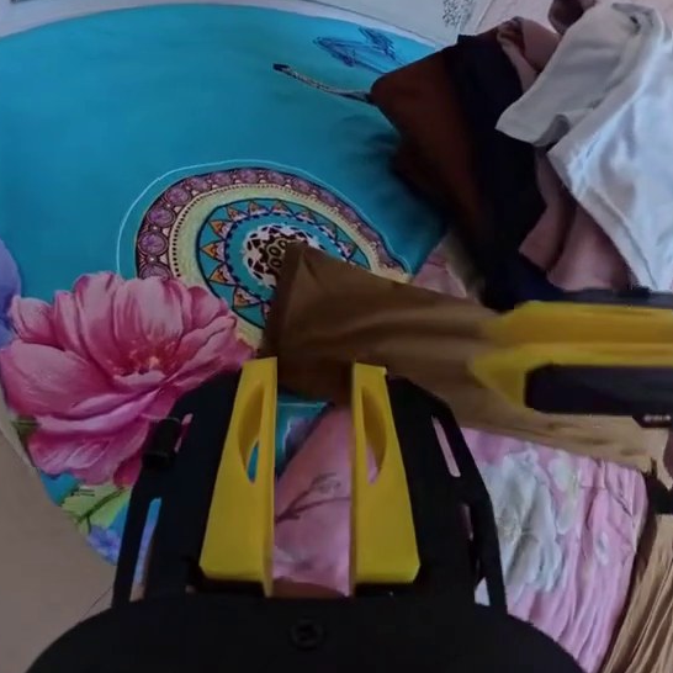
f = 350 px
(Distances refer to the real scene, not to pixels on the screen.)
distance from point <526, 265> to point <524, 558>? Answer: around 250 millimetres
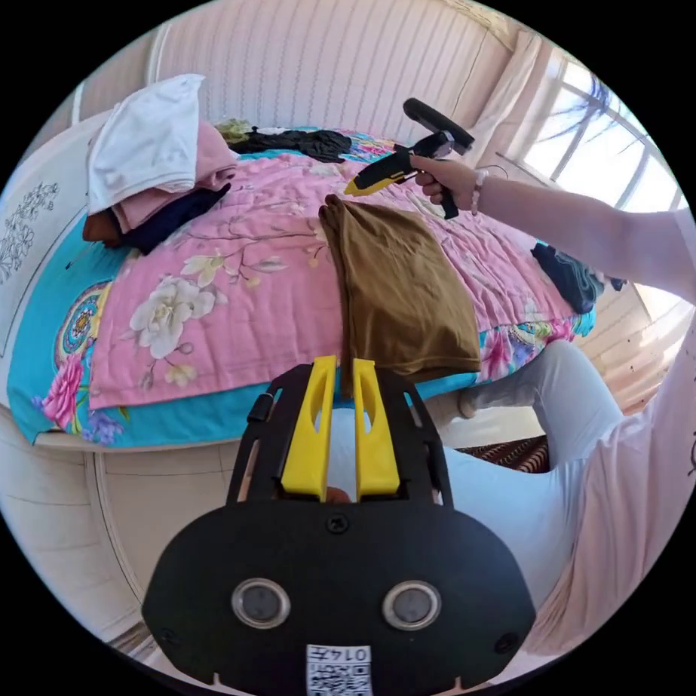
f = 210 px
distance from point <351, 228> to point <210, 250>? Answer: around 268 millimetres
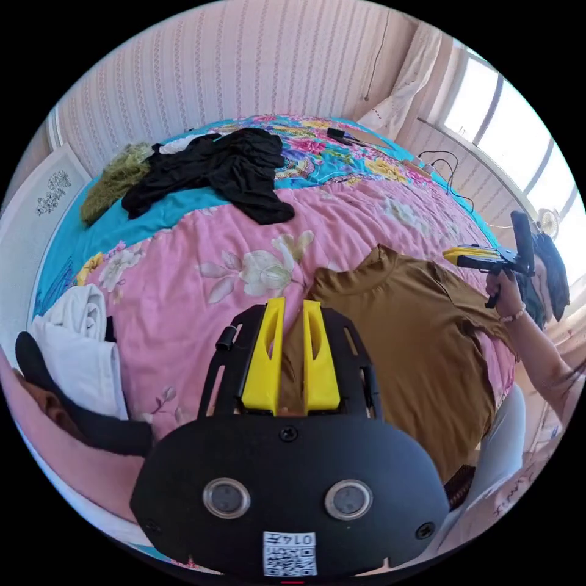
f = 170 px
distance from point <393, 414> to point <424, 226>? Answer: around 531 millimetres
